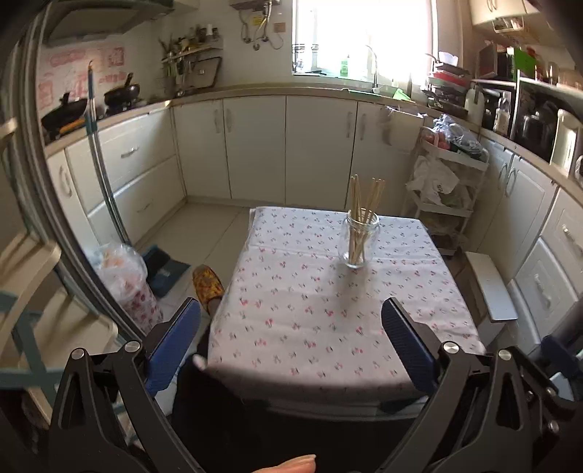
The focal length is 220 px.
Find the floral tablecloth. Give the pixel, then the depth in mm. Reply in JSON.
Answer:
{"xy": [328, 309], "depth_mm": 402}

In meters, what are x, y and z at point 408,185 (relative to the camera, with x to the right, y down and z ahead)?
(0.602, -0.263, 1.007)

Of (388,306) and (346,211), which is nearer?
(388,306)

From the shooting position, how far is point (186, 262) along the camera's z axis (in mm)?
1092

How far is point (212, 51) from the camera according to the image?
122.8 centimetres

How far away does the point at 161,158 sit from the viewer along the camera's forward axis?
46.58 inches

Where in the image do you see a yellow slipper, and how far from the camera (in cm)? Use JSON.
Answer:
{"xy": [208, 284], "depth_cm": 79.9}

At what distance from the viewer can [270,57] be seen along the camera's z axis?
50.38 inches

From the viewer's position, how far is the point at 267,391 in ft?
0.965

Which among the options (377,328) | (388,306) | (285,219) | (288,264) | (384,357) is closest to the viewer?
(388,306)

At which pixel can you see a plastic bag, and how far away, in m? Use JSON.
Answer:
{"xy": [128, 277], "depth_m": 0.616}

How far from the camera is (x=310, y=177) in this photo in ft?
4.197

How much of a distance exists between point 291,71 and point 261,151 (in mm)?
755

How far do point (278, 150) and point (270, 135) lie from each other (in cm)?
9.8

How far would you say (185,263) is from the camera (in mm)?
1071

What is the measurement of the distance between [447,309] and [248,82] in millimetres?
1826

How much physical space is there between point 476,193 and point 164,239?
180.5 cm

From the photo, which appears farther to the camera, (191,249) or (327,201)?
(327,201)

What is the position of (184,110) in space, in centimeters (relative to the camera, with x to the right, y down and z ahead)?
(-65.7, -79.1, 112.6)

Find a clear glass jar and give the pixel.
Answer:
(359, 242)

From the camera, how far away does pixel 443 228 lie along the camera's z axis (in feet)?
3.388
